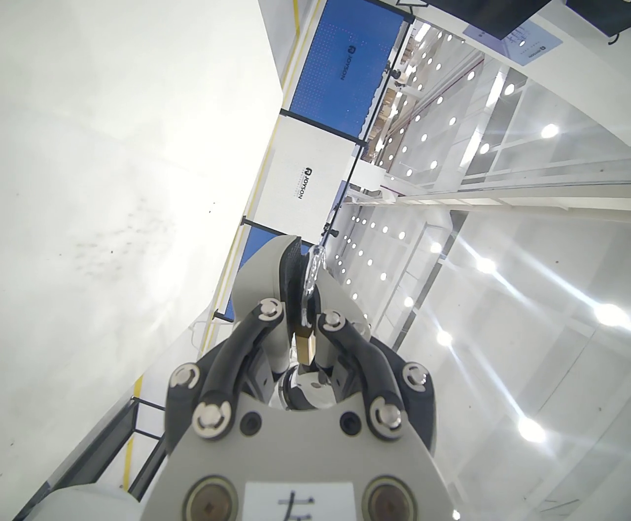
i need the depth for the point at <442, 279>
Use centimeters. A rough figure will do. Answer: 791 cm
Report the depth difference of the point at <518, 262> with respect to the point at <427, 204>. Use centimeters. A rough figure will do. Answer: -228 cm
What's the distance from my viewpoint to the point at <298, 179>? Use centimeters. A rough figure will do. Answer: 296 cm
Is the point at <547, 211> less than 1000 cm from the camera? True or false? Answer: true
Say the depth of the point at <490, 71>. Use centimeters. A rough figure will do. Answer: 636 cm
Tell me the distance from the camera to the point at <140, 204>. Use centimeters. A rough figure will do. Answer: 23 cm
